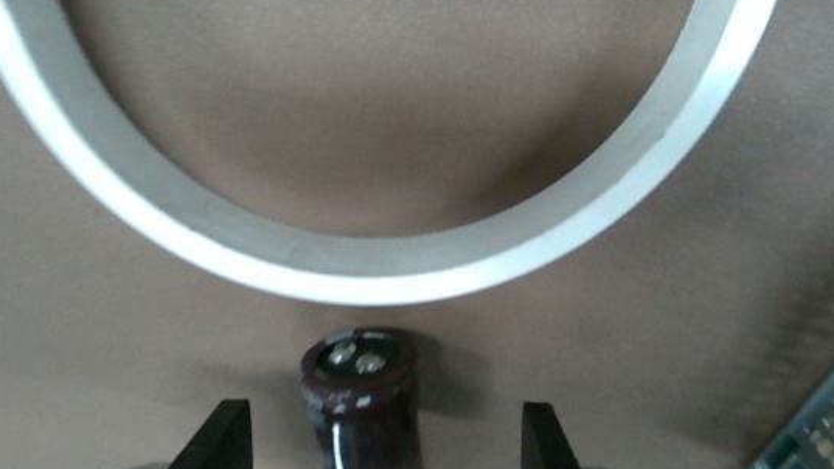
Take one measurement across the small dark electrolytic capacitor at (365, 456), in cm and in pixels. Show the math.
True span ≈ 2.4 cm
Opposite edges: (325, 461), (419, 450)
Span in pixels = √((419 − 325)² + (461 − 450)²) = 95 px
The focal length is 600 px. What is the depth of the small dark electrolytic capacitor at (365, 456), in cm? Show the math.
Distance = focal length × true span / span in pixels = 600 × 2.4 / 95 = 15.2 cm
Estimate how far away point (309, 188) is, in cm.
15.3
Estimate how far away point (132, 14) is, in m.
0.14
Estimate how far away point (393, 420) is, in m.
0.15
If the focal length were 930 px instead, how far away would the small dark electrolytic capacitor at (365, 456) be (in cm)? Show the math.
Distance = focal length × true span / span in pixels = 930 × 2.4 / 95 = 23.5 cm
